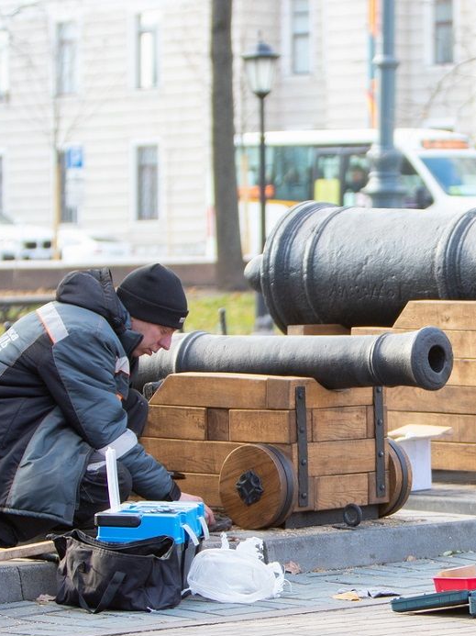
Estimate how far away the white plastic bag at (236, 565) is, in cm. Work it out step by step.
Opposite edges: (187, 574), (285, 574)
Physical span ≈ 37.7 cm
Span in pixels = 285 - 187 = 98 px
Focal length ≈ 1930 px
Distance = focal length * physical span / span in pixels = 1930 * 37.7 / 98 = 742.5 cm
